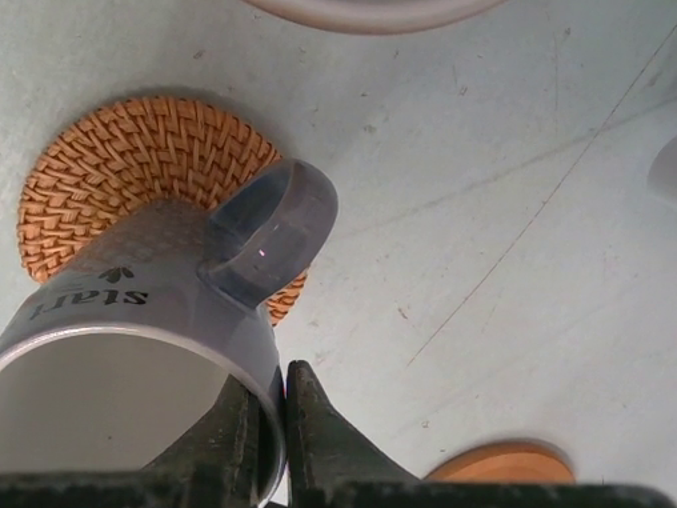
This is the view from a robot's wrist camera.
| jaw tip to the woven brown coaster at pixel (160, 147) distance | 8.4 centimetres |
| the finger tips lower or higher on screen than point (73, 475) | higher |
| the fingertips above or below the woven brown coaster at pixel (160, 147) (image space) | below |
